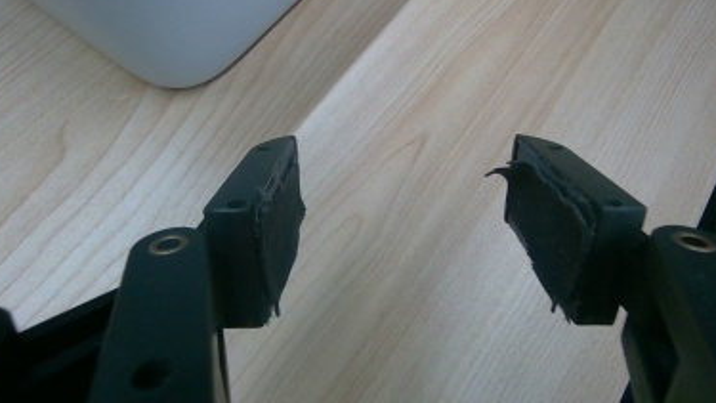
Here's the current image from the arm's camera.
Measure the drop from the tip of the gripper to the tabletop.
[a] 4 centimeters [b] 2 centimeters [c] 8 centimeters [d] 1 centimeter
[c]
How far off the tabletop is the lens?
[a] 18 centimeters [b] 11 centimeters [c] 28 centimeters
[a]
